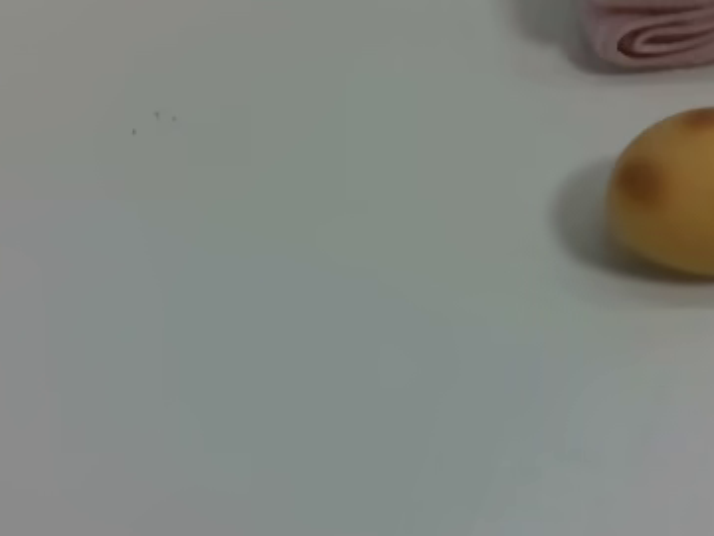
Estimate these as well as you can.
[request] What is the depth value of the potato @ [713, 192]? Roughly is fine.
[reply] Roughly 43 cm
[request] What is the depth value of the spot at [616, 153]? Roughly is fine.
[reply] Roughly 51 cm
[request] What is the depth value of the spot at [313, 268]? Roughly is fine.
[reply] Roughly 47 cm
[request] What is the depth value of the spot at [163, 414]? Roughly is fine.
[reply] Roughly 43 cm
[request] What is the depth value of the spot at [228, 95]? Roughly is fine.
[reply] Roughly 54 cm
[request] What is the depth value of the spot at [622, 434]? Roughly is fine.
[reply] Roughly 42 cm
